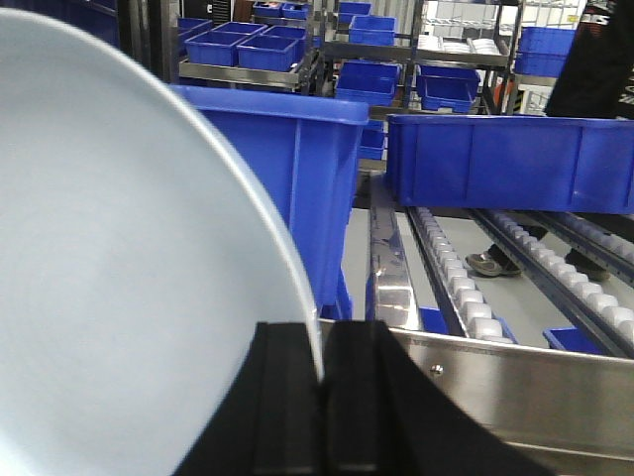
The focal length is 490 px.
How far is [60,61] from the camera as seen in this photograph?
0.453 feet

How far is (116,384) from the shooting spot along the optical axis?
170 mm

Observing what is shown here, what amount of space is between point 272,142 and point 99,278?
17.4 cm

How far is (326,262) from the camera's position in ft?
1.194

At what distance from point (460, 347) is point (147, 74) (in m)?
0.281

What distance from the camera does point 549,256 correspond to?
66.4cm

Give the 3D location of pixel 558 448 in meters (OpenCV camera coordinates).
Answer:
(0.170, 0.162, 0.345)

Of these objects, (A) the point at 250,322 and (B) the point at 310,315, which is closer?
(B) the point at 310,315

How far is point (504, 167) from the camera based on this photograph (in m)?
0.922

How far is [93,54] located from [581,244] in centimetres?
89.8

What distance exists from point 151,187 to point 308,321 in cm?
7.0

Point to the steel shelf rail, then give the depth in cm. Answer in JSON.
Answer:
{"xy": [515, 381], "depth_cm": 33.5}

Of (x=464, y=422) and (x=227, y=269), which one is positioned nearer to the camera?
(x=464, y=422)

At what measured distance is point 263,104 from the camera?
1.000 ft

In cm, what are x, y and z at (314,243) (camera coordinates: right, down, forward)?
(-0.2, 1.8, 34.9)

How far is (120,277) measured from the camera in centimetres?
16.5

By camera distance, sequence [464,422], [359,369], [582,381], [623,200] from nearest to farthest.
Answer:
[464,422]
[359,369]
[582,381]
[623,200]

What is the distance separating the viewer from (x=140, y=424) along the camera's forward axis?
163mm

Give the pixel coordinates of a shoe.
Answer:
[487, 264]
